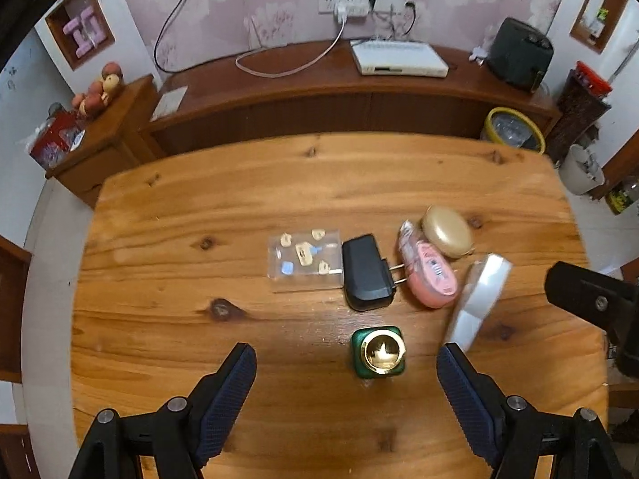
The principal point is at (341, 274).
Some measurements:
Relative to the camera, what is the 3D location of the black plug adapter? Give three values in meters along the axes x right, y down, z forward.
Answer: (0.019, 0.010, 0.209)
